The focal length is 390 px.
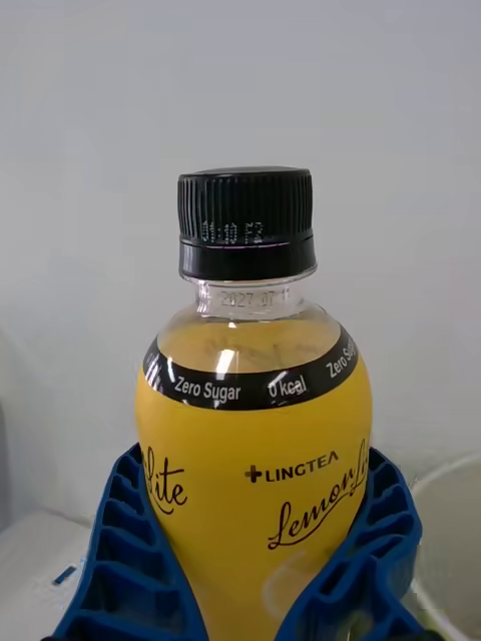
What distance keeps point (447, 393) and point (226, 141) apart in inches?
12.84

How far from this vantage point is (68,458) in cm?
73.2

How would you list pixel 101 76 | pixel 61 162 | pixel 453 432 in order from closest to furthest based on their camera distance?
1. pixel 453 432
2. pixel 101 76
3. pixel 61 162

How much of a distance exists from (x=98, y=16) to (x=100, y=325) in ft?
1.250

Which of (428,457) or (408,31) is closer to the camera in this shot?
(408,31)

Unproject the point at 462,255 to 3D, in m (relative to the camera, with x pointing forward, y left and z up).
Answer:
(0.333, -0.190, 0.056)

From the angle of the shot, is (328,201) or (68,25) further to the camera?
(68,25)

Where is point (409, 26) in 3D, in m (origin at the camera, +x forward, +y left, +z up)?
(0.307, -0.134, 0.233)

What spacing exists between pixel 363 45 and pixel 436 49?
0.058m

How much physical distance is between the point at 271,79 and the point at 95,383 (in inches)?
19.30

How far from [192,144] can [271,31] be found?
0.423ft

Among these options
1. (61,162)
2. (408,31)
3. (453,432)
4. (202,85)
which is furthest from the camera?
(61,162)

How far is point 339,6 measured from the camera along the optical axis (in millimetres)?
327

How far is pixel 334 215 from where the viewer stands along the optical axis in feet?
1.229

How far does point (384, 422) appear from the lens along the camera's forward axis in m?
0.384

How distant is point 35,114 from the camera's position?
1.745 ft

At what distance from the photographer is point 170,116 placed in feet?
1.414

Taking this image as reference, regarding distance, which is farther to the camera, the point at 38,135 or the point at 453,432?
the point at 38,135

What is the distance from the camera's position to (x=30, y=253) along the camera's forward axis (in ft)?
2.027

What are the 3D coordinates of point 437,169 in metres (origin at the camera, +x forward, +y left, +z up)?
(0.328, -0.167, 0.128)

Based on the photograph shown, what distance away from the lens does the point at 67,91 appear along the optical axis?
49.5cm

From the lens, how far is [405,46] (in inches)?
12.29

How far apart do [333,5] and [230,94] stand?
11.5cm
